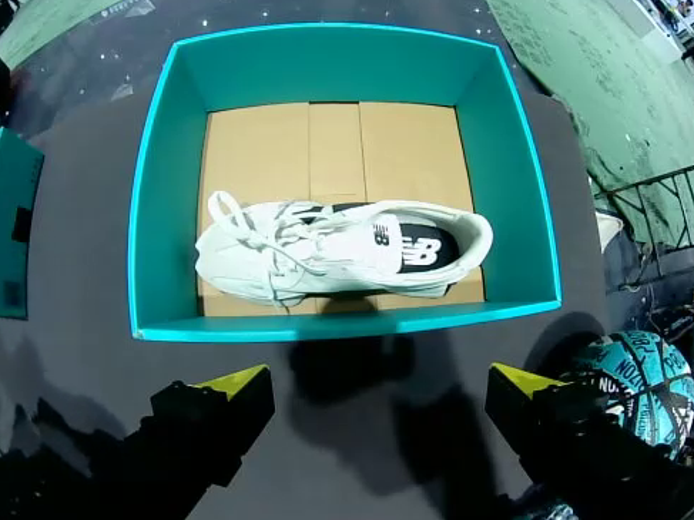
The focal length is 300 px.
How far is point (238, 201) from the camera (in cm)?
33.0
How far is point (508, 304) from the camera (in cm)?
26.7
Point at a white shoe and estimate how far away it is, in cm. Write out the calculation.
Location: (347, 250)
Opposite edges: (342, 292), (346, 204)
Apparent size = sqrt((346 - 342)**2 + (292 - 204)**2) = 88 px
Physical size ~ 7.5 cm
Depth = focal length * physical size / apparent size = 300 * 7.5 / 88 = 25.6 cm
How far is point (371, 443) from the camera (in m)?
0.327
